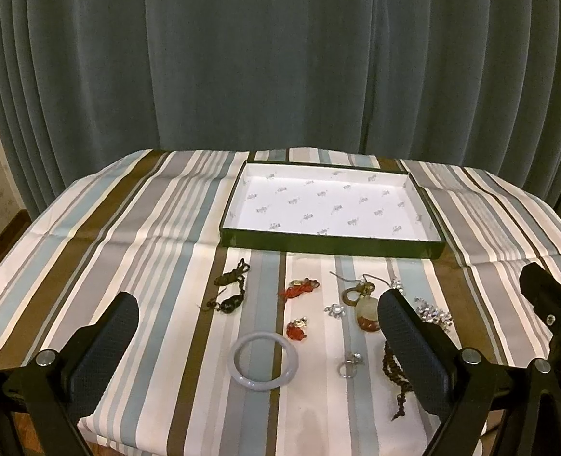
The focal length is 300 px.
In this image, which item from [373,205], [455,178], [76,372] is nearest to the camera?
[76,372]

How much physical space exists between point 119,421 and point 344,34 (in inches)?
36.58

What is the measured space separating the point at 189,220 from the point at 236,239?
0.108 m

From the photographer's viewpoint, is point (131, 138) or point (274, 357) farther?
point (131, 138)

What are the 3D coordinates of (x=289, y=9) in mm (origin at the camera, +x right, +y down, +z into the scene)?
(38, -588, 643)

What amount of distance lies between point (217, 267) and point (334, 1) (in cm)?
74.4

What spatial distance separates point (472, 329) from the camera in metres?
0.306

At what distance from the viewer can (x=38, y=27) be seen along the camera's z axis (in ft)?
1.716

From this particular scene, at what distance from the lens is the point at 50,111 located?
71.3cm

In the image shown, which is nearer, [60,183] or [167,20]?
[167,20]

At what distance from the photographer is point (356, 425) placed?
229mm

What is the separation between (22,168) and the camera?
0.795m

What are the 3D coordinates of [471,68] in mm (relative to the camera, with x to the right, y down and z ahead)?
(651, -513, 728)

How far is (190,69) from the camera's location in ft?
2.483

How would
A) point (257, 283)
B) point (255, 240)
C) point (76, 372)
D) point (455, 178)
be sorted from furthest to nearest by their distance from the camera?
point (455, 178), point (255, 240), point (257, 283), point (76, 372)

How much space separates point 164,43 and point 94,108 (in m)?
0.328

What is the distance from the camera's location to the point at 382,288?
366 mm

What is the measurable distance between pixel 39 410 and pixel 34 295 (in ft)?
1.326

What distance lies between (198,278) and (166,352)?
0.369ft

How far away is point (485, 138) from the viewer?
896 mm

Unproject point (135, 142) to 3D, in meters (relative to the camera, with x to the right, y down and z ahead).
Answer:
(-0.498, -0.292, 0.904)

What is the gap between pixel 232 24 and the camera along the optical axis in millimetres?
669

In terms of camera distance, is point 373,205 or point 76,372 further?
point 373,205
